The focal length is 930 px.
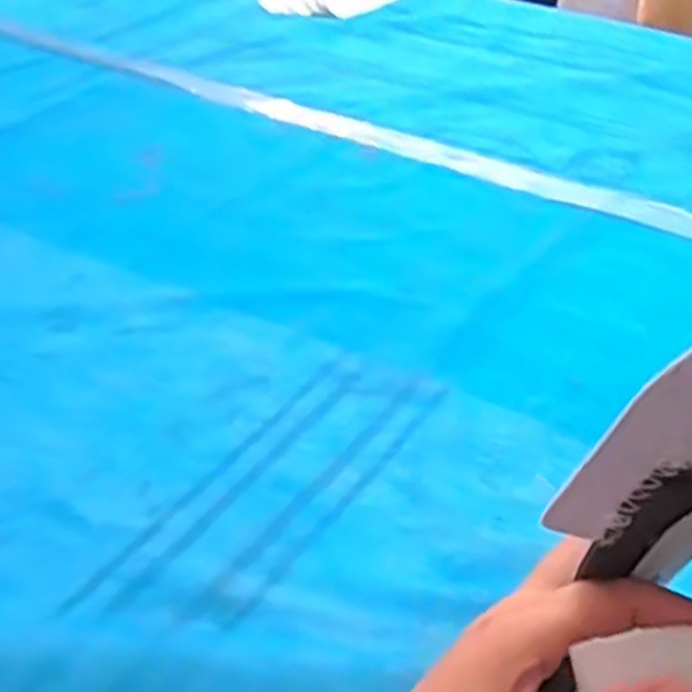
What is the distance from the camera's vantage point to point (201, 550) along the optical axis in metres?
0.484

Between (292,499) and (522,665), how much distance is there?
10.01 inches

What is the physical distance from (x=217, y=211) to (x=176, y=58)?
0.399m

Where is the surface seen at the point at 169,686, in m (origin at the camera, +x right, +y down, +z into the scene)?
(-0.081, 0.157, 0.426)

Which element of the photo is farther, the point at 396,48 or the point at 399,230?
the point at 396,48

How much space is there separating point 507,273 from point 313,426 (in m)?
0.236

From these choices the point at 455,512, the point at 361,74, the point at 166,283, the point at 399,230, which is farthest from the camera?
the point at 361,74

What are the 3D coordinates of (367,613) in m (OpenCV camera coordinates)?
(0.011, 0.132, 0.450)

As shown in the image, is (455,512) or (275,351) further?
(275,351)

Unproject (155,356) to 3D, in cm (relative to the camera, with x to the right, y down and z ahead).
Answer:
(-12.3, 0.8, 62.2)

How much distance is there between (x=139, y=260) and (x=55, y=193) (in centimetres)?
14.0

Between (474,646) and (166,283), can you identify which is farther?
(166,283)

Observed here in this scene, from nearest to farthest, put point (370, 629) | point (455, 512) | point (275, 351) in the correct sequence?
1. point (370, 629)
2. point (455, 512)
3. point (275, 351)

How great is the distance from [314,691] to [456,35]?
866 mm

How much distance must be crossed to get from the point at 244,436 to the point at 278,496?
0.056 meters

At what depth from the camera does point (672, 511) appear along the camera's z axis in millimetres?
271

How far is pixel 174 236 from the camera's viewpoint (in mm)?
728

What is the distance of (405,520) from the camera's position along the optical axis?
1.644 ft

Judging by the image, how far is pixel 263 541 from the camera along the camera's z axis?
1.596 feet

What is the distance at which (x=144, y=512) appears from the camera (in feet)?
1.660

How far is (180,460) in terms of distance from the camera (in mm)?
538

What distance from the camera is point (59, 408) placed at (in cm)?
57.8

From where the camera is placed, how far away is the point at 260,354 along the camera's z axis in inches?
24.25
